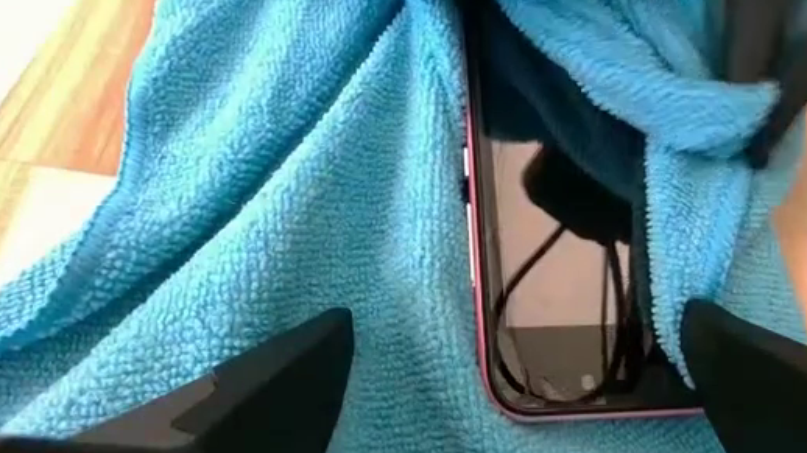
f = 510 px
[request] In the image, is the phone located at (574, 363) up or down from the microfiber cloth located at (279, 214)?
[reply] down
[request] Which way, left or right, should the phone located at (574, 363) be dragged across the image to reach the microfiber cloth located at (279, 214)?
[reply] left
